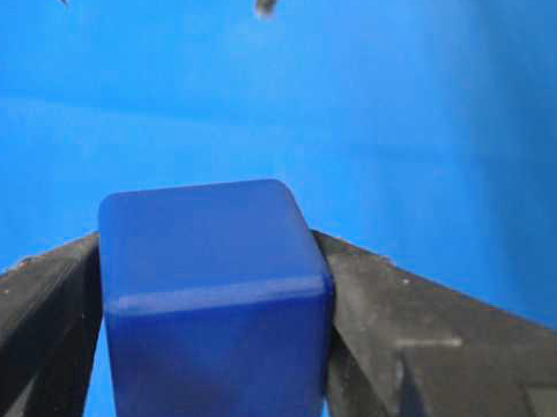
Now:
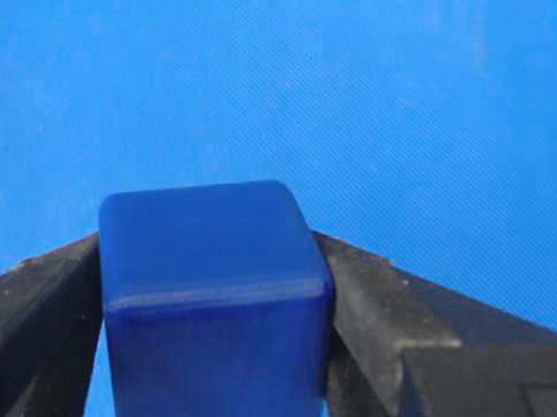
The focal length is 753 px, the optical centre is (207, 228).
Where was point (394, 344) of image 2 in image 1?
on the gripper
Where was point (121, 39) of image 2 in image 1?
[94, 209]
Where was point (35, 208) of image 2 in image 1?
hidden
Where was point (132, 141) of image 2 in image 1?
hidden
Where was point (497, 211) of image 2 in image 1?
hidden
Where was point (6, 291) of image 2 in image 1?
on the gripper
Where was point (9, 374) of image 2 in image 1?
on the gripper
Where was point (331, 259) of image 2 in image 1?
on the gripper
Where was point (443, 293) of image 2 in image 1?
on the gripper
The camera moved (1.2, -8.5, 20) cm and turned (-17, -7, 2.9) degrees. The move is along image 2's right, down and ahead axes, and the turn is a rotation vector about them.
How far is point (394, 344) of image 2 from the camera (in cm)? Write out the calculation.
Match in image 1: it moves with the camera, so can't triangulate
Depth by eye ≈ 9.5 cm
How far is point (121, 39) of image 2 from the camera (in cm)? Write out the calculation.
Match in image 1: (94, 209)
Lens distortion: small
With the camera's turn undone = (94, 209) rotated by (17, 7, -2.9) degrees = (177, -18)
Disparity in y = -18 - 39 = -57 px
Pixels from centre = -18 - 228 = -246 px
Depth = (focal length × move down - pixels from centre × move ahead) / disparity = (753 × (-8.5) - (-246) × 20) / (-57) = (-6400.5 - (-4920)) / (-57) = -1480.5 / (-57) = 26.0 cm
